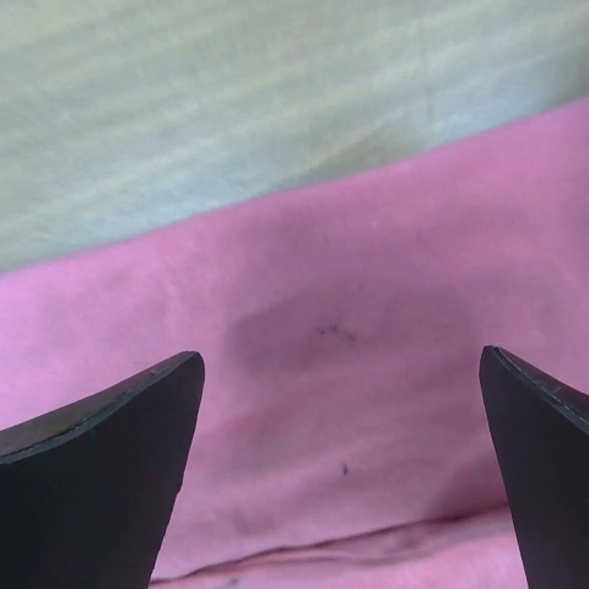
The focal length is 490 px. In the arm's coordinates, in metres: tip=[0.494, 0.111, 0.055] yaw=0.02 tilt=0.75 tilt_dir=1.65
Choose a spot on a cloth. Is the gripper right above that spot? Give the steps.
Cloth: at (428, 319)
Spot straight below the gripper: (346, 343)
Error right in the image ≈ 0.029 m
Error up in the image ≈ 0.008 m
Image right, in the arm's axes = (cos(yaw), sin(yaw)) = (cos(0.02), sin(0.02)) = (1.000, 0.020)
Image up, in the arm's axes = (-sin(yaw), cos(yaw)) = (-0.020, 1.000)
Move = error right * image right + error up * image up = 0.029 * (1.000, 0.020) + 0.008 * (-0.020, 1.000) = (0.029, 0.009) m
New position = tip + move = (0.494, 0.111) + (0.029, 0.009) = (0.523, 0.120) m
Length of the move = sqrt(0.029^2 + 0.009^2) = 0.030 m
Lined up (within 0.02 m)? 0.030 >= 0.02, so no
